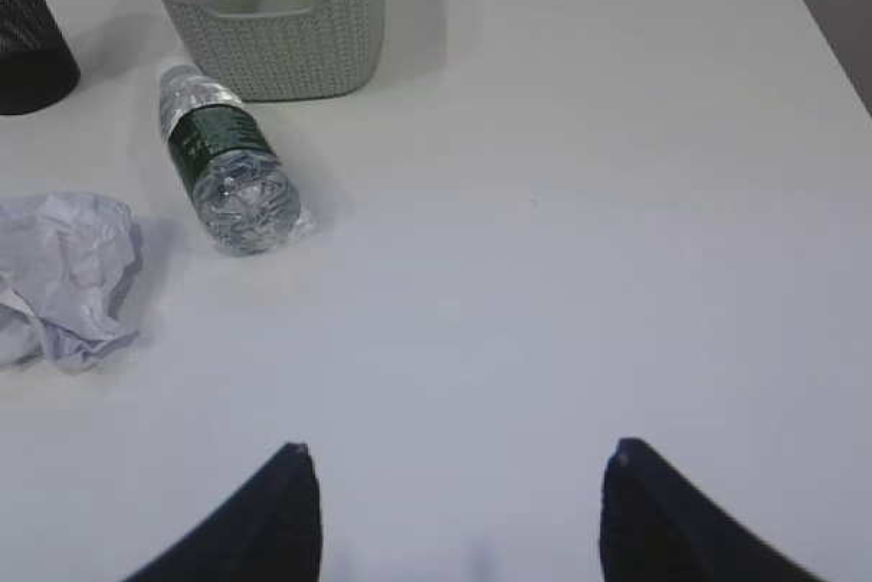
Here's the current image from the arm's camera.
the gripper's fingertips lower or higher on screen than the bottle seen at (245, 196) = lower
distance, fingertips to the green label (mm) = 368
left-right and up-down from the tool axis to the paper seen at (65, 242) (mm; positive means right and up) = [-206, -51]
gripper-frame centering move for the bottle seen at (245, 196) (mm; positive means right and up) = [-117, -35]
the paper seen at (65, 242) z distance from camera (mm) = 384
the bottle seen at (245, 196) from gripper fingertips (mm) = 329
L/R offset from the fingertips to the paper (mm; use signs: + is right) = -206
